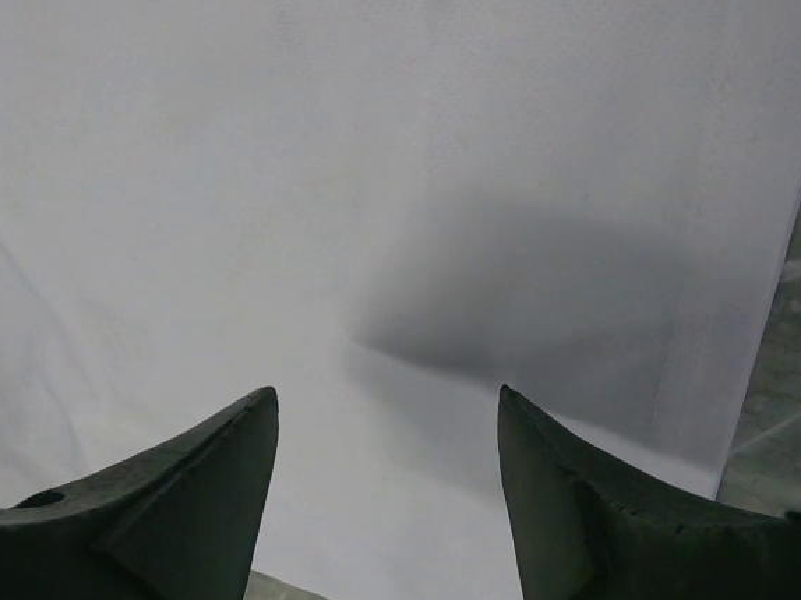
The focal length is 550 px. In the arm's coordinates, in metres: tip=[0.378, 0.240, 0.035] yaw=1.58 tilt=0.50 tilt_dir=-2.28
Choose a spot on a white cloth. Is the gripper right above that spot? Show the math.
White cloth: pixel (187, 180)
Going straight down, the gripper lands at: (413, 361)
Gap right in the picture: about -0.073 m
Gap up in the picture: about 0.048 m
Picture right, in the arm's axes = (cos(yaw), sin(yaw)) = (cos(1.58), sin(1.58)) = (-0.009, 1.000)
Picture up, in the arm's axes = (-sin(yaw), cos(yaw)) = (-1.000, -0.009)
Move = gap right * picture right + gap up * picture up = -0.073 * (-0.009, 1.000) + 0.048 * (-1.000, -0.009) = (-0.047, -0.073) m
New position = tip + move = (0.378, 0.240) + (-0.047, -0.073) = (0.331, 0.167) m
Length of the move = sqrt((-0.047)^2 + (-0.073)^2) = 0.087 m
Lined up (within 0.02 m)? 0.087 >= 0.02, so no
